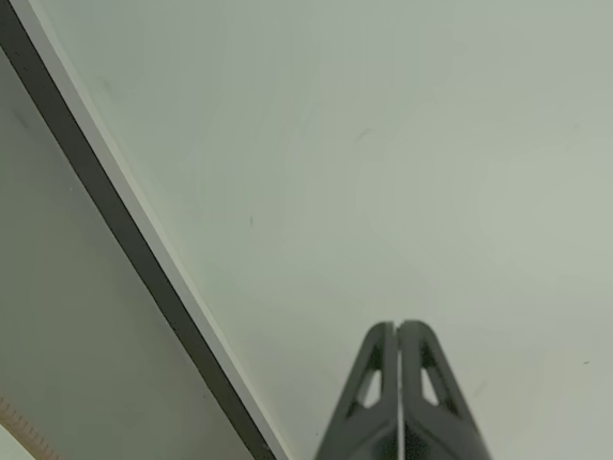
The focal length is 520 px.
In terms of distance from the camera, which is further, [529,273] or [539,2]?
[529,273]

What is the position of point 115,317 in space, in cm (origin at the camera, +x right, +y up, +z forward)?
(-25.5, -12.0, 73.9)

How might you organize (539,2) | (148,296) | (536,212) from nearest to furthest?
(539,2)
(536,212)
(148,296)

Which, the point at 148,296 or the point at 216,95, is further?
the point at 148,296

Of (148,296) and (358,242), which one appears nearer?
(358,242)

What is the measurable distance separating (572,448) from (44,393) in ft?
2.526

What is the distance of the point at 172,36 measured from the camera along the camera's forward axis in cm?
62.7

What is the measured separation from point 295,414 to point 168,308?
0.275 metres

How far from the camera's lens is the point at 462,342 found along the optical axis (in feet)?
2.386

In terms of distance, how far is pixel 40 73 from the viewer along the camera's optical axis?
2.224ft

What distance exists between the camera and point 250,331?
2.637 feet

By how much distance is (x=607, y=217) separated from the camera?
0.599m

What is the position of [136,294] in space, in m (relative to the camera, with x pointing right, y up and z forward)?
(-0.240, -0.095, 0.786)

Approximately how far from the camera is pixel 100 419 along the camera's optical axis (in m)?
0.666

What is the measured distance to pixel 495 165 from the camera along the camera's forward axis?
604 millimetres

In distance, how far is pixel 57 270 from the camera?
2.212 feet

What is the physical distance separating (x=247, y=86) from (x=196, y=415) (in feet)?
1.685

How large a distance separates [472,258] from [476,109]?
191 mm

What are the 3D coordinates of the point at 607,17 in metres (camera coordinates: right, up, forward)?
(0.304, 0.217, 0.513)

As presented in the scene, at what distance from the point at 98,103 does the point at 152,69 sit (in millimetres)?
86

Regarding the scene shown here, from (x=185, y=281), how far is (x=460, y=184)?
409 millimetres

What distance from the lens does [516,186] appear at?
610 mm

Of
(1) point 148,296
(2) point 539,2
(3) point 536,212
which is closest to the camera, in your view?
(2) point 539,2
